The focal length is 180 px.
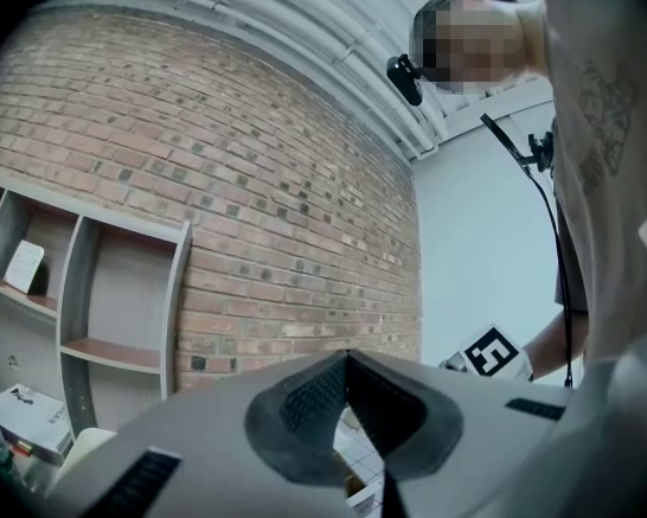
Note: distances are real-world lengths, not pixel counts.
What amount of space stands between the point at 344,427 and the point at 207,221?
0.836 meters

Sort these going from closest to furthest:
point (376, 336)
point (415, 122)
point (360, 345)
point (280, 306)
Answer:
1. point (280, 306)
2. point (360, 345)
3. point (376, 336)
4. point (415, 122)

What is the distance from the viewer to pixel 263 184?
2.078ft

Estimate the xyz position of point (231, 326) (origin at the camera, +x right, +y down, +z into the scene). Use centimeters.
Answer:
(-27.6, 19.9, 49.4)

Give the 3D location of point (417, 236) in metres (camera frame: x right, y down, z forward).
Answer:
(0.776, -0.190, 1.356)

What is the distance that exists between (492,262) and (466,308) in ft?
1.192

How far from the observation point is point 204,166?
51.4 centimetres

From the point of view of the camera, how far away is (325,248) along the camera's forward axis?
753 millimetres

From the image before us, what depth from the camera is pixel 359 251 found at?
34.66 inches

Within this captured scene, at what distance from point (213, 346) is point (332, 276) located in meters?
0.496

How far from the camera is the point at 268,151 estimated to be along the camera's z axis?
0.666m

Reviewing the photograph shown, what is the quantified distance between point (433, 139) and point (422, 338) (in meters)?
1.671

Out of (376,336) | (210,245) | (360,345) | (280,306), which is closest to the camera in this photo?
(210,245)

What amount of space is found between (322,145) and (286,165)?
29.9 centimetres

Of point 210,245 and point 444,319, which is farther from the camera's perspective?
point 444,319

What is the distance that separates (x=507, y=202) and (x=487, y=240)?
0.328 metres

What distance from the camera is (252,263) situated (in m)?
0.568

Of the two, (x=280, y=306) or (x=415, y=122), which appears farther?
(x=415, y=122)

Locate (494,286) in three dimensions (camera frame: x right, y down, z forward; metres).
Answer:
(1.092, 0.176, 0.849)

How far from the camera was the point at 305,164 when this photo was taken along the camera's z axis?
76.9 cm

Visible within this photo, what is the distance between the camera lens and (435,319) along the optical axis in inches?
44.25

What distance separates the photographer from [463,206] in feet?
3.700

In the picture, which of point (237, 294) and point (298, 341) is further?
point (298, 341)
